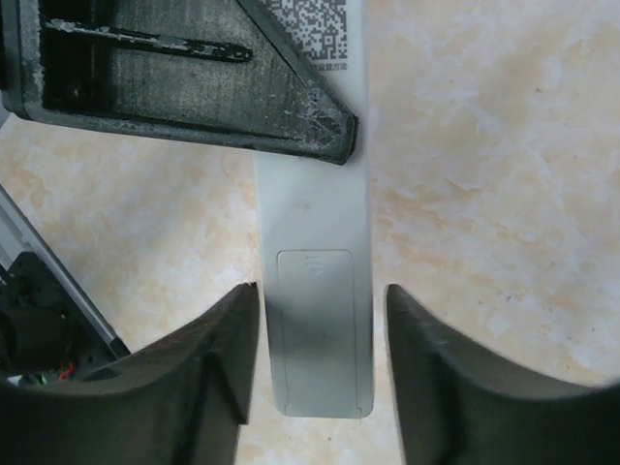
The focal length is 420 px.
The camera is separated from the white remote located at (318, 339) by 139 mm.
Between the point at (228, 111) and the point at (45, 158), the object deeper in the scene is the point at (45, 158).
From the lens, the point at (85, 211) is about 447 mm away.
